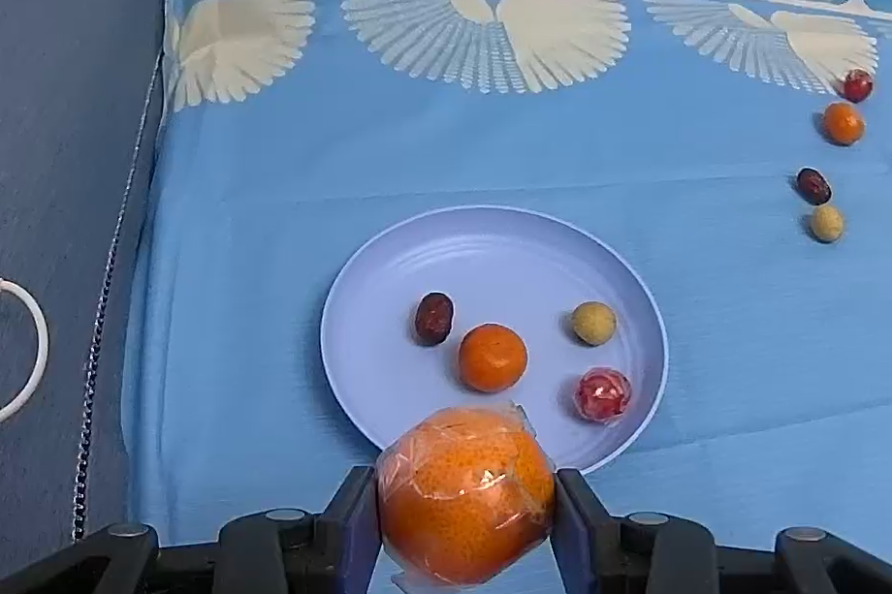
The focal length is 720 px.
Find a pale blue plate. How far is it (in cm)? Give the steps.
Location: (386, 274)
Endpoints: (321, 314), (670, 352)
Size in the image = sqrt((670 - 321)^2 + (352 - 314)^2) = 351 px
Actual size: about 20.4 cm
Depth = focal length * actual size / size in the image = 720 * 20.4 / 351 = 41.8 cm
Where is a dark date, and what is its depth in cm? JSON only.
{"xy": [434, 318], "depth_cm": 41.6}
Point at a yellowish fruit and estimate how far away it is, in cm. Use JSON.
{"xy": [591, 323], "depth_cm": 42.3}
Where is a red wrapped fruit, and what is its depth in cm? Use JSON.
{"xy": [604, 395], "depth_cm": 38.6}
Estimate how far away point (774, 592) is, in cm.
9.0
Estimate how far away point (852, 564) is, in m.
0.083
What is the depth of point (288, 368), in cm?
40.9
